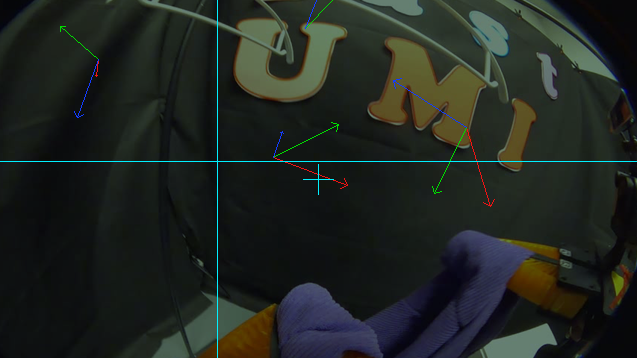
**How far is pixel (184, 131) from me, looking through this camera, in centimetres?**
66 cm

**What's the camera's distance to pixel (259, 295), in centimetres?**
85 cm

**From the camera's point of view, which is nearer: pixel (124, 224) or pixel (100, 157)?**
Pixel (100, 157)

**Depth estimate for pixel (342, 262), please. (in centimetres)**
75 cm

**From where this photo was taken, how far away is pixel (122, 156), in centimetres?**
51 cm

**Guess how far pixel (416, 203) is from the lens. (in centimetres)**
67 cm

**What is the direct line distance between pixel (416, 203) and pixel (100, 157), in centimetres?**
91 cm

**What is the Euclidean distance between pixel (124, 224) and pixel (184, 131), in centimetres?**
38 cm

